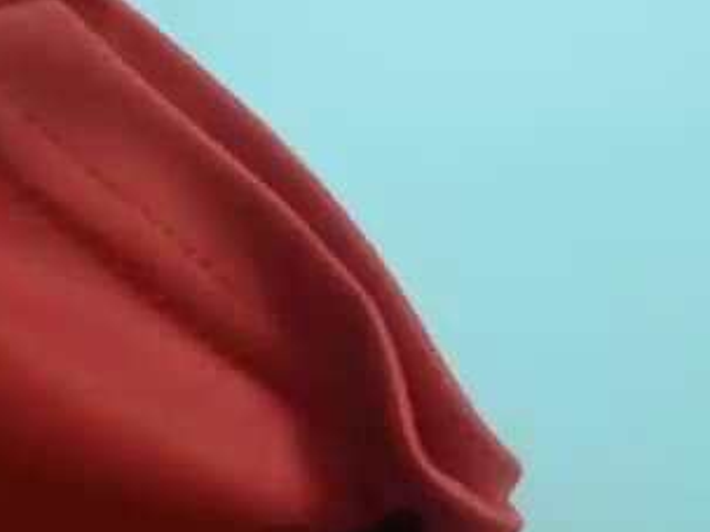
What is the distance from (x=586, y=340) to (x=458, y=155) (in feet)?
0.224

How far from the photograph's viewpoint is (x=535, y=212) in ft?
1.046

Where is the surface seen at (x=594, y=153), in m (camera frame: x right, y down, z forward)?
(0.073, -0.035, 0.321)

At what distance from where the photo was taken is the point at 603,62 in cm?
32.7

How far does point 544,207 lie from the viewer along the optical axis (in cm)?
31.9

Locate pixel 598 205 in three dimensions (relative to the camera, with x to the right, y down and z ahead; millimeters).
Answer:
(74, -19, 318)

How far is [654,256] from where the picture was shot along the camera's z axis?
314 millimetres

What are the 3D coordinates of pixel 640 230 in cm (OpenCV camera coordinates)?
(8.7, -1.1, 31.6)

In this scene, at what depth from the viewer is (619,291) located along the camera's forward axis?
0.312 metres

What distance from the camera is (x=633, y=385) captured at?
0.307 m

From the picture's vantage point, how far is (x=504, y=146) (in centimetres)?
32.3

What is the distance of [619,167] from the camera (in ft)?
1.050

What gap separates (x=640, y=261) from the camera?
31.4 centimetres
